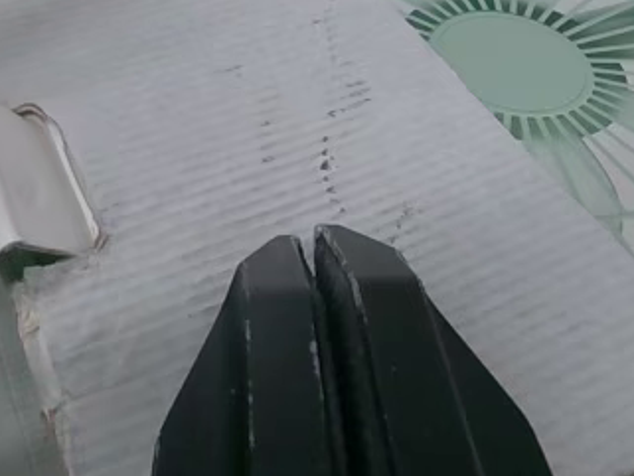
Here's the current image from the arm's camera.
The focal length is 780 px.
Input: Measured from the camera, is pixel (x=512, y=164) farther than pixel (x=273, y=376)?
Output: Yes.
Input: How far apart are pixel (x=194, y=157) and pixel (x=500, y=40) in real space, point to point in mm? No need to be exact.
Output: 68 mm.
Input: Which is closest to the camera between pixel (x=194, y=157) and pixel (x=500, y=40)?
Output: Pixel (x=194, y=157).
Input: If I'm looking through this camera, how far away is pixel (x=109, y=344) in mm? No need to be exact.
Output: 93 mm.
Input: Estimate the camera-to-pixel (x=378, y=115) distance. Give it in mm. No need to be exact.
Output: 127 mm.
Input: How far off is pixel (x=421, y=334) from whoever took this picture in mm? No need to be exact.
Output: 75 mm.
